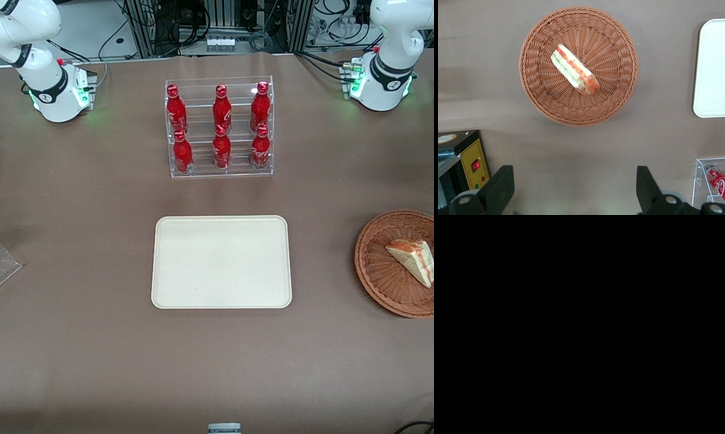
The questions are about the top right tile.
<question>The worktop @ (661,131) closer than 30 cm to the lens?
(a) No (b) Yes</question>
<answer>(a)</answer>
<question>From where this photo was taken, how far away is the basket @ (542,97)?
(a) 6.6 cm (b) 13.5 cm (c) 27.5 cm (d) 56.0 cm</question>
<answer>(d)</answer>
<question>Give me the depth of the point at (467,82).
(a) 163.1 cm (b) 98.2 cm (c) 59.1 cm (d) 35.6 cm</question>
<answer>(c)</answer>
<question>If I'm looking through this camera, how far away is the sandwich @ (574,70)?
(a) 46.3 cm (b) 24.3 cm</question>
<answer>(a)</answer>
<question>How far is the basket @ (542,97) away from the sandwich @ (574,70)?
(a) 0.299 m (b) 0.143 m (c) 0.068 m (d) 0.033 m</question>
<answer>(b)</answer>
